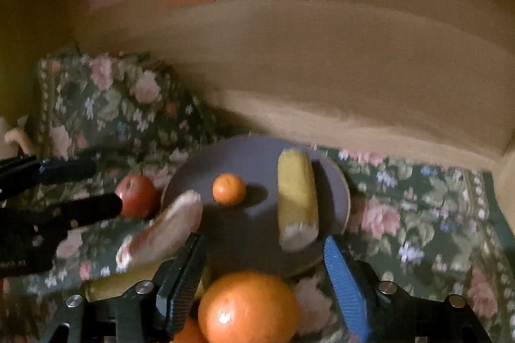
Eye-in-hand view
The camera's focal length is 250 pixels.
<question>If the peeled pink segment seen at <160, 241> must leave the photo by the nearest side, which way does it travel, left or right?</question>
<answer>left</answer>
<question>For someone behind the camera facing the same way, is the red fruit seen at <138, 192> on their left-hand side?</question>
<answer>yes</answer>
